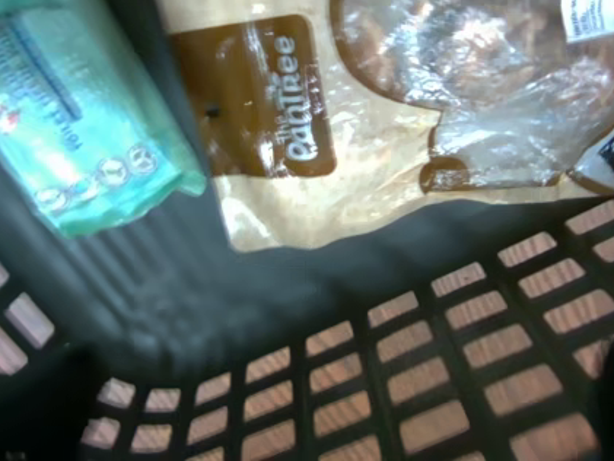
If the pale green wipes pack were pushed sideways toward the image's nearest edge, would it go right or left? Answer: left
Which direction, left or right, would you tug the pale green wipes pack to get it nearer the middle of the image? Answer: right
